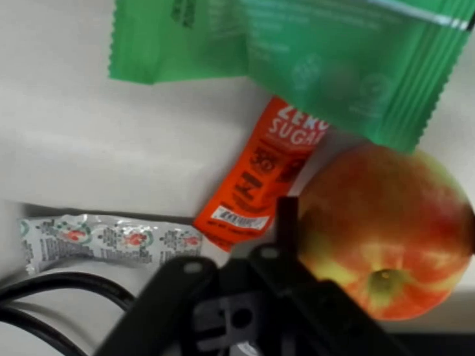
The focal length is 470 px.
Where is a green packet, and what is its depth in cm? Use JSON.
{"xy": [296, 26], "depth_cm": 12.3}
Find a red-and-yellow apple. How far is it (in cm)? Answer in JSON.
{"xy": [386, 200], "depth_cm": 14.9}
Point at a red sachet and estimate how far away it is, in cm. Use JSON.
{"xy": [260, 175], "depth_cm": 18.0}
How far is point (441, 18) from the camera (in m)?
0.129
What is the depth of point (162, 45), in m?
0.132
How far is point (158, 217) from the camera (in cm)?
20.9
